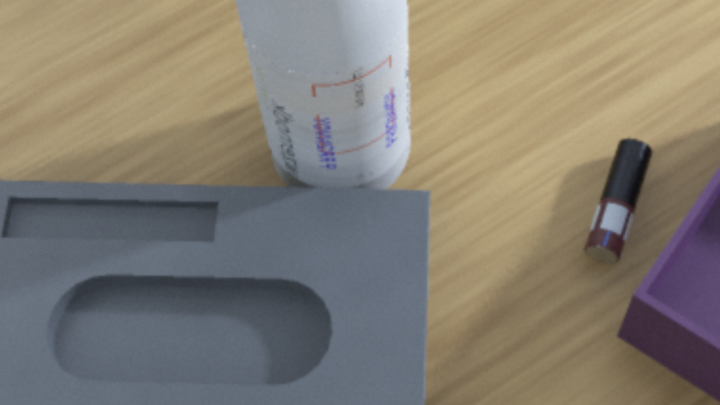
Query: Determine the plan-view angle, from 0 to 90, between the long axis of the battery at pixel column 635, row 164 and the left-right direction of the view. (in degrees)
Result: 69
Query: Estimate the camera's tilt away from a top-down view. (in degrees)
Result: 26
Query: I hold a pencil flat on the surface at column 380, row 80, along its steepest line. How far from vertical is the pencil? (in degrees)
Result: 0
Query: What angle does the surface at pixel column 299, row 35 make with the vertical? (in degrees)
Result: 24
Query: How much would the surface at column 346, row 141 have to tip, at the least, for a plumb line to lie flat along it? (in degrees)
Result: 0
